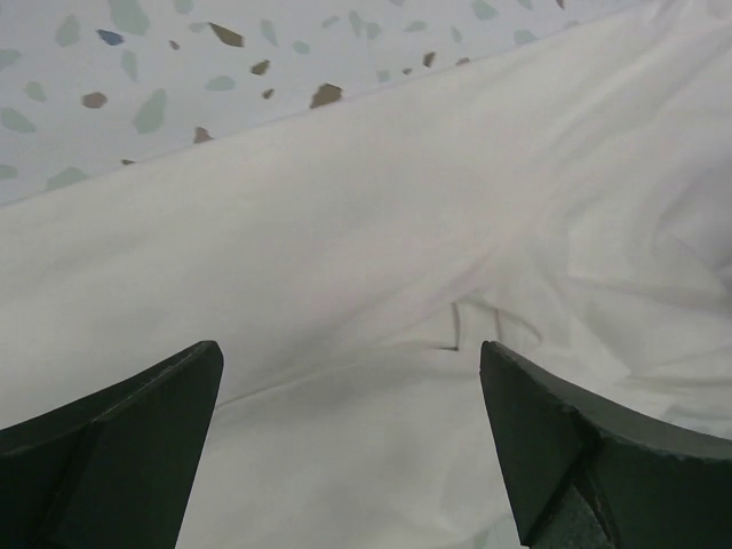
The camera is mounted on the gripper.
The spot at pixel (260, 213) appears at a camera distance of 8.8in.
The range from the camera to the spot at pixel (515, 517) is 4.5in.
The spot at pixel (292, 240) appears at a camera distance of 8.9in.
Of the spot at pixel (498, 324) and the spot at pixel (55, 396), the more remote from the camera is the spot at pixel (498, 324).
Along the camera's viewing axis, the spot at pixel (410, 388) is 9.3in out.
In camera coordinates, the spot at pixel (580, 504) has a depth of 3.1in.
